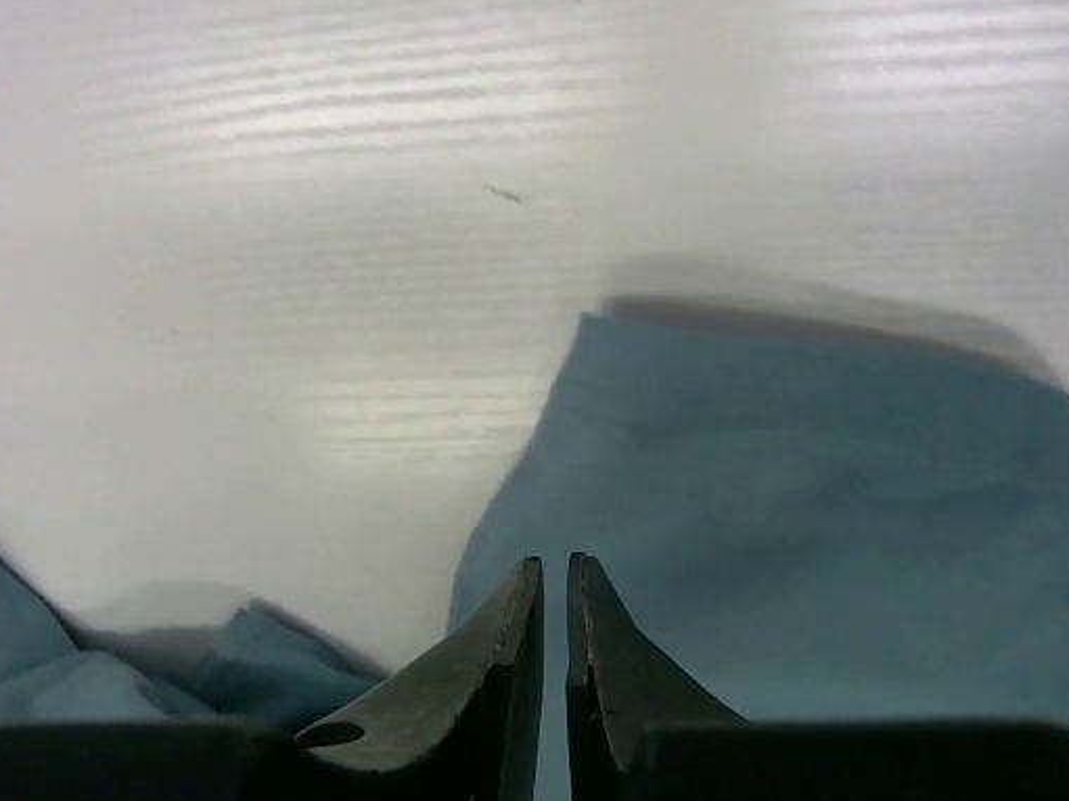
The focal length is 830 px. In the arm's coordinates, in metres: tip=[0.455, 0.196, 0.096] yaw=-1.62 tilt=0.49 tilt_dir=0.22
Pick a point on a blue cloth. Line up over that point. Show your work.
Blue cloth: pixel (858, 532)
Spot straight below the gripper: (595, 459)
Gap right in the picture ≈ 0.061 m
Gap up in the picture ≈ -0.013 m
Picture right, in the arm's axes = (cos(yaw), sin(yaw)) = (cos(-1.62), sin(-1.62)) = (-0.049, -0.999)
Picture up, in the arm's axes = (-sin(yaw), cos(yaw)) = (0.999, -0.049)
Move = gap right · picture right + gap up · picture up = 0.061 · (-0.049, -0.999) + (-0.013) · (0.999, -0.049) = (-0.016, -0.060) m
Target = tip + move = (0.455, 0.196) + (-0.016, -0.060) = (0.439, 0.136) m
Distance to move = √((-0.016)² + (-0.060)²) = 0.062 m
Lined up to begin with (within 0.02 m)? 0.062 ≥ 0.02, so no
